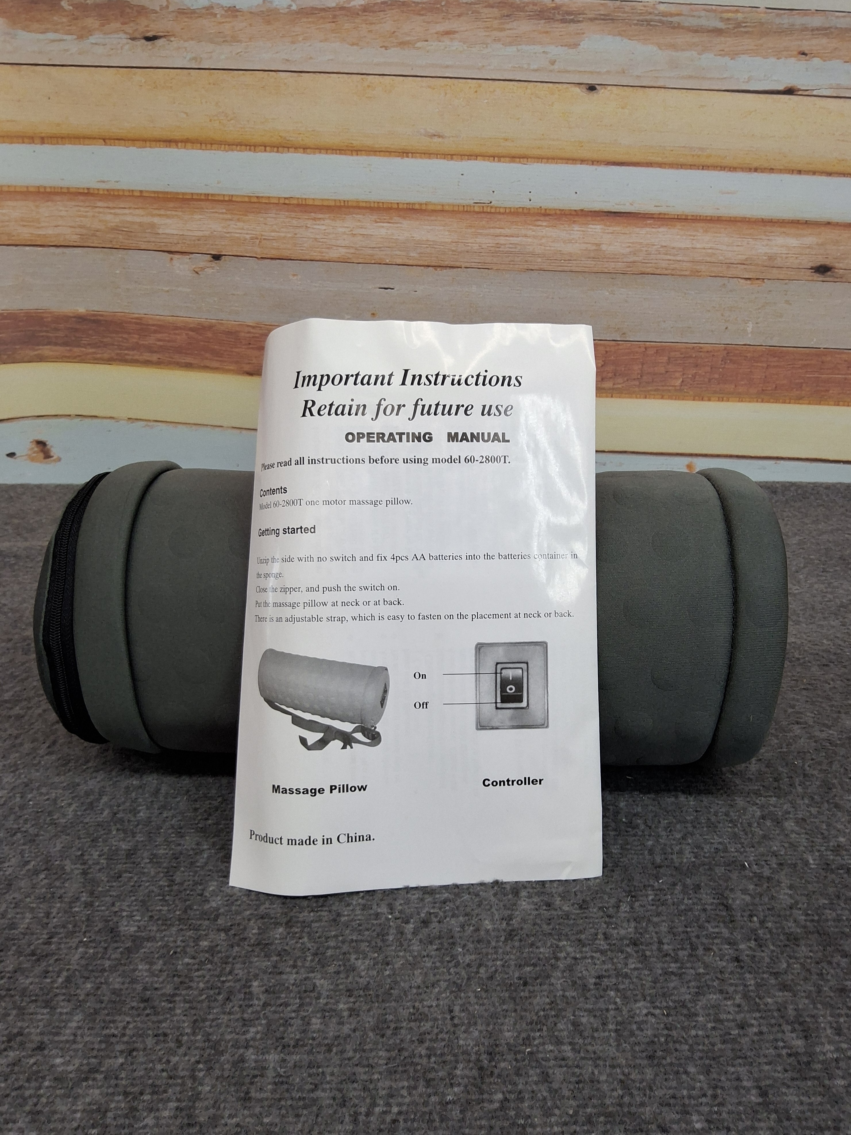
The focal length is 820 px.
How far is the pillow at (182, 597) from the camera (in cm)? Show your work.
Endpoints: (33, 611), (786, 616)
Actual size ≈ 34.9 cm
Size in pixels = √((786 − 33)² + (616 − 611)²) = 753 px
Depth = focal length × actual size / size in pixels = 820 × 34.9 / 753 = 38.0 cm
